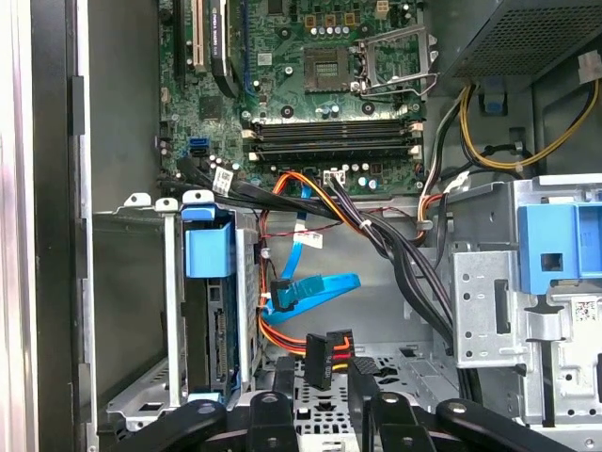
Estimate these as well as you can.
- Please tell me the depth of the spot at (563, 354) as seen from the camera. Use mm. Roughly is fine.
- 192 mm
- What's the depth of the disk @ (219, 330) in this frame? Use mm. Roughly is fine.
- 207 mm
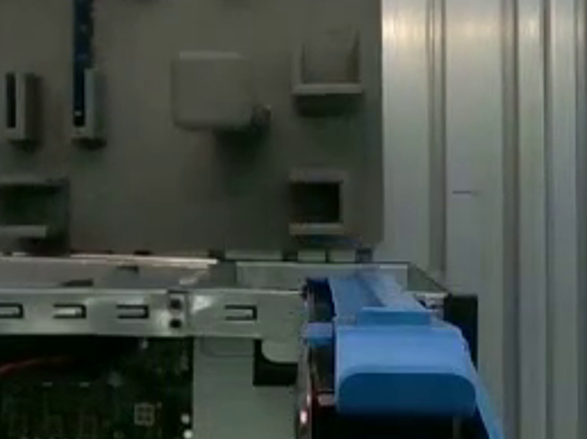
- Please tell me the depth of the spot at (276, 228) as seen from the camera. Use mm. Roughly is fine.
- 487 mm
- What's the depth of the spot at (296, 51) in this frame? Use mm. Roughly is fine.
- 470 mm
